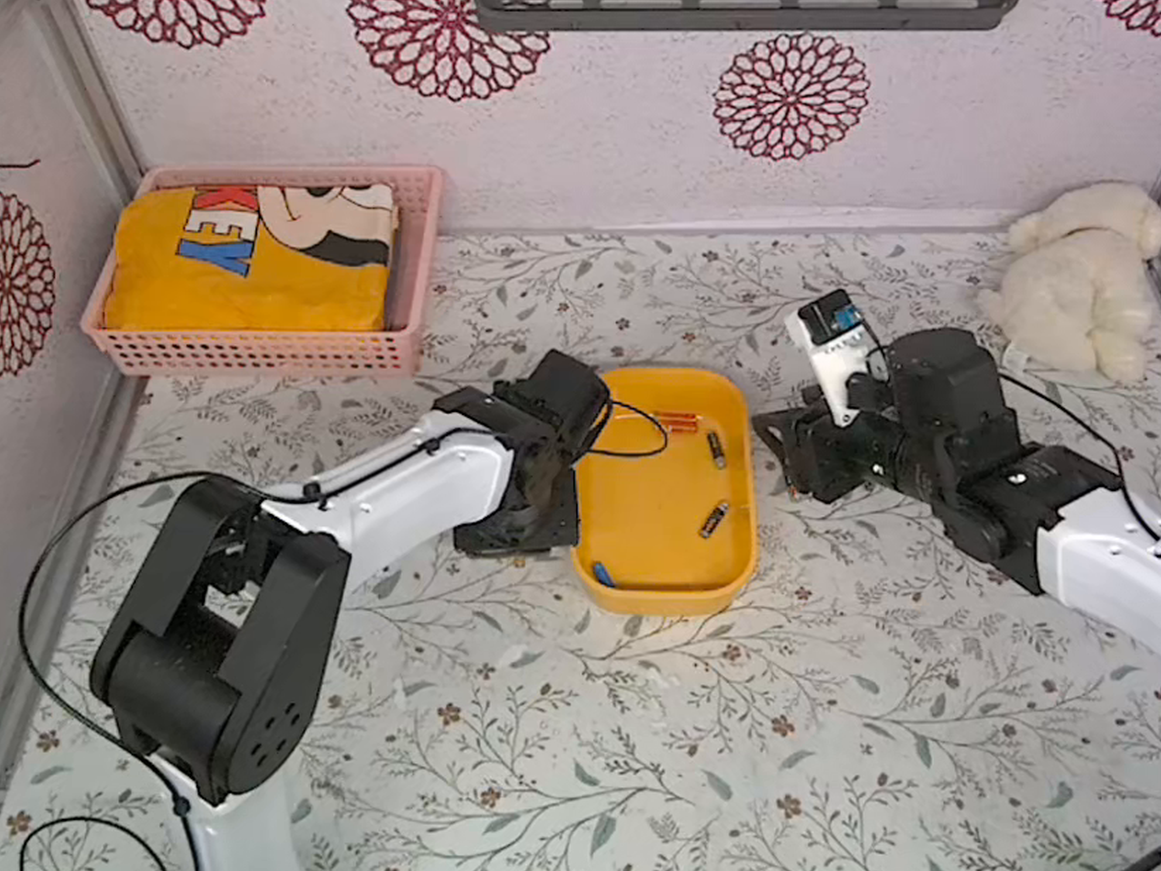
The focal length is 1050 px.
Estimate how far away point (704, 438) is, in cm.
105.9
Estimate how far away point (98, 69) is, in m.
1.084
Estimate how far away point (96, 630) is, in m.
0.932
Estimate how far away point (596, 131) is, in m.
1.180
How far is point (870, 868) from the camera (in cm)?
80.9
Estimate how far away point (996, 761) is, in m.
0.858
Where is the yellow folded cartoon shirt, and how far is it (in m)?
(318, 256), 1.121 m
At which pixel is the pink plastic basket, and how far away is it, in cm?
(208, 268), 109.2 cm
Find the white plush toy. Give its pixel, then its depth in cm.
(1075, 288), 105.3 cm
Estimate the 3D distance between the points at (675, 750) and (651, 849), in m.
0.078
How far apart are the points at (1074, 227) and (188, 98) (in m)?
0.968
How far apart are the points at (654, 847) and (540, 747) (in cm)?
12.0
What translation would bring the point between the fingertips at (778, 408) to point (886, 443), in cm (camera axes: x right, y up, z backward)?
5.3, -1.5, 13.5
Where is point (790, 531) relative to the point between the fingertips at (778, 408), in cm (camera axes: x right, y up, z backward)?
3.2, -12.6, -13.4
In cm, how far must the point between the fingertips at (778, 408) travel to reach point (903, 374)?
19.9
